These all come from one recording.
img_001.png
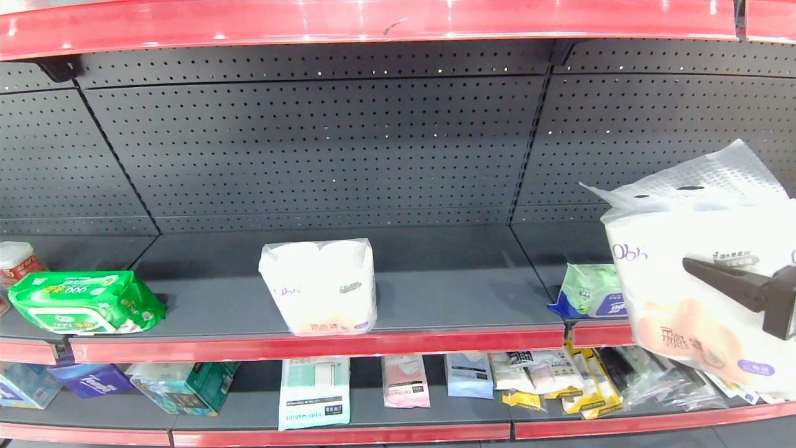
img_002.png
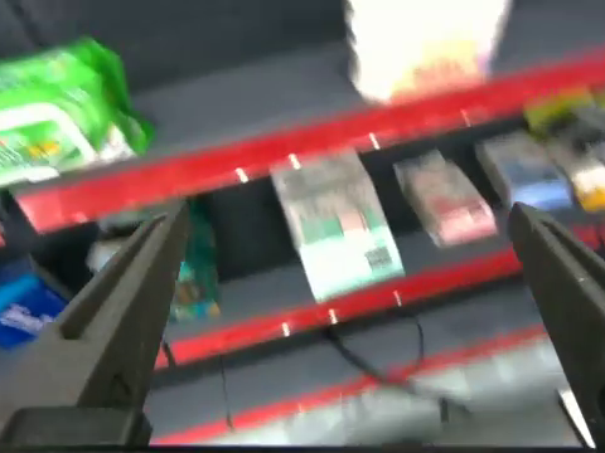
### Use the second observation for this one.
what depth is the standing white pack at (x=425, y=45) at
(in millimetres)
Around 394 mm

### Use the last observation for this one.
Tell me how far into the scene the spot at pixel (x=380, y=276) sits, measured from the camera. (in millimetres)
Around 745 mm

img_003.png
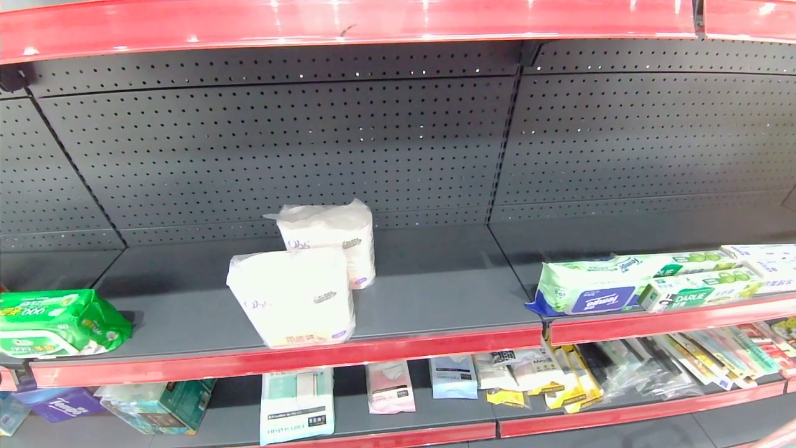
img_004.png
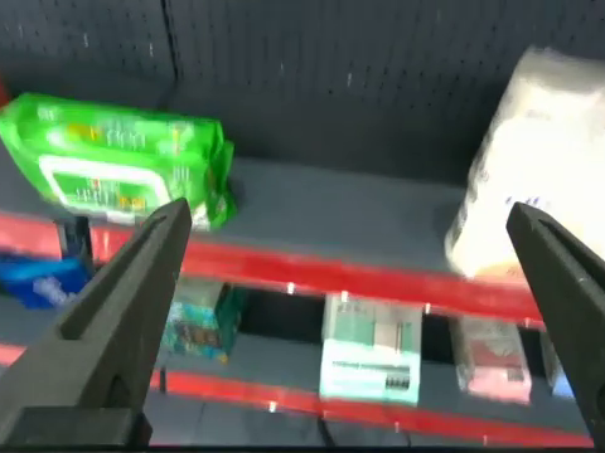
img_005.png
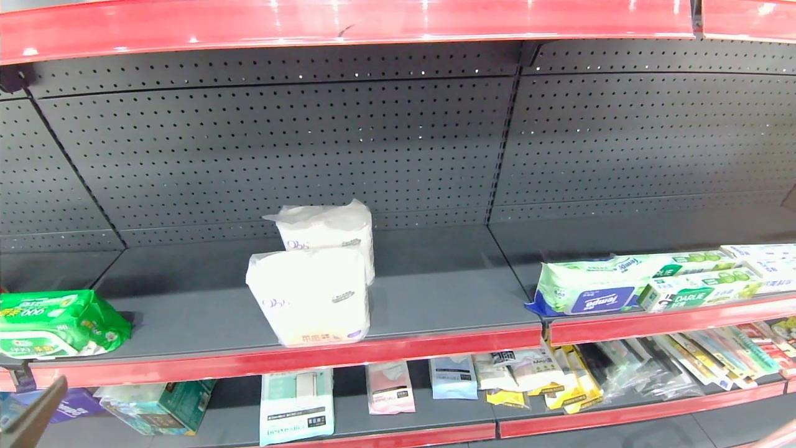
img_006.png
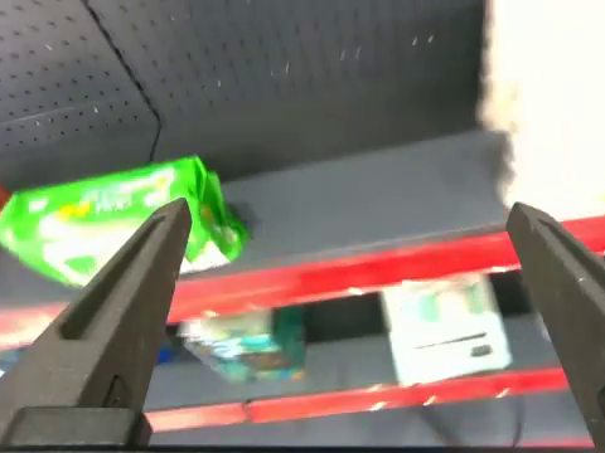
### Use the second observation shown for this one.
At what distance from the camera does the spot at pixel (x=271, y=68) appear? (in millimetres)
Around 520 mm

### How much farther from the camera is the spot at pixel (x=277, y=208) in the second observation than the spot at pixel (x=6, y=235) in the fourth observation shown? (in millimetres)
453 mm

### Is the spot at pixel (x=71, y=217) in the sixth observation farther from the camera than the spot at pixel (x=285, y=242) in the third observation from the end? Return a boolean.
False

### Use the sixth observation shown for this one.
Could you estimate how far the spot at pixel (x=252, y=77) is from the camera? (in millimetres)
Around 573 mm

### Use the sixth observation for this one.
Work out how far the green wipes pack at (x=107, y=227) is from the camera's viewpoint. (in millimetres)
Around 364 mm

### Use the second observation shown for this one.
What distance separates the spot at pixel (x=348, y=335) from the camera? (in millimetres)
Around 1078 mm

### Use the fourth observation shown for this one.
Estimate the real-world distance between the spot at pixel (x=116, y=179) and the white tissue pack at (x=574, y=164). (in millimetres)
Around 377 mm

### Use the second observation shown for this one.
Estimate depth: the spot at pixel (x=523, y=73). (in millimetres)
Around 446 mm

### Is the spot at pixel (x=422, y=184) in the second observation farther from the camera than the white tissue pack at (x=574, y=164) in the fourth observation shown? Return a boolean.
True

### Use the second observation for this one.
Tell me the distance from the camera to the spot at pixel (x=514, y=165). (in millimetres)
Around 851 mm

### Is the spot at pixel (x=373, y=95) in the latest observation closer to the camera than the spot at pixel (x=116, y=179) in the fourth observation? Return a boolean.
False

